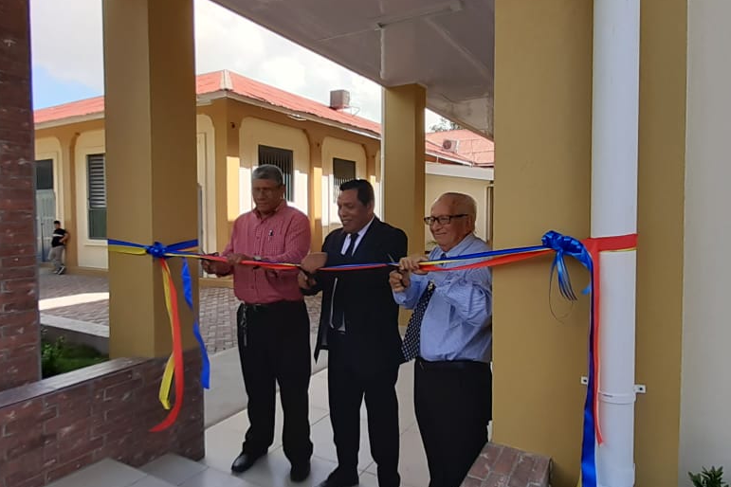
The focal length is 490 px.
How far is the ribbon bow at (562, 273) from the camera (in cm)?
168.4
